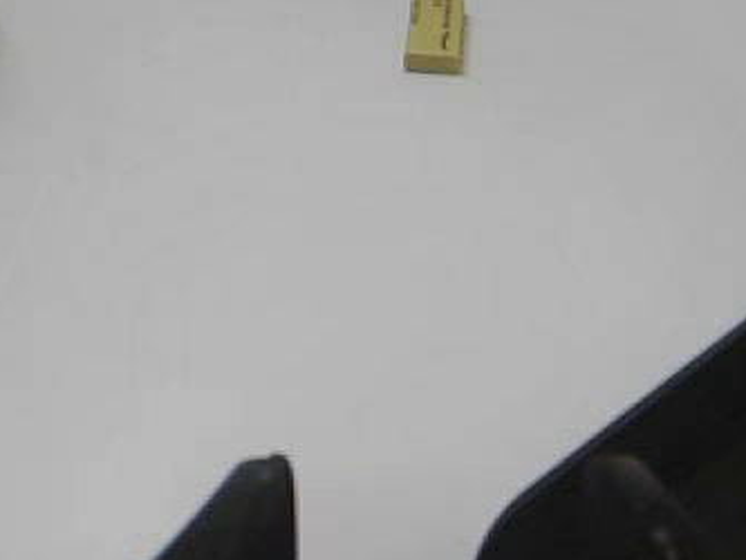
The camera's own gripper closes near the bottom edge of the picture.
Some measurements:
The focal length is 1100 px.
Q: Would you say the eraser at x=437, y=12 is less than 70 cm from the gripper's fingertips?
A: yes
